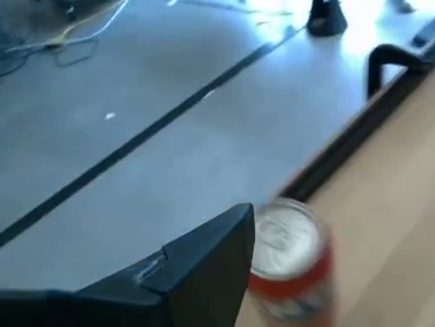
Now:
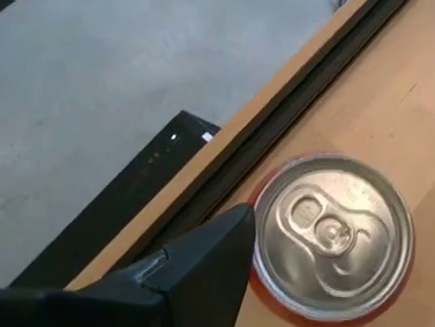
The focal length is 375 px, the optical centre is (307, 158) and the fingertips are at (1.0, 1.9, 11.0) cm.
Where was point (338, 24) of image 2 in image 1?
[329, 143]
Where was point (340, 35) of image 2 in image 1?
[329, 150]
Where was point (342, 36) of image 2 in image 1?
[329, 151]
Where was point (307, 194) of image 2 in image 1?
[272, 221]
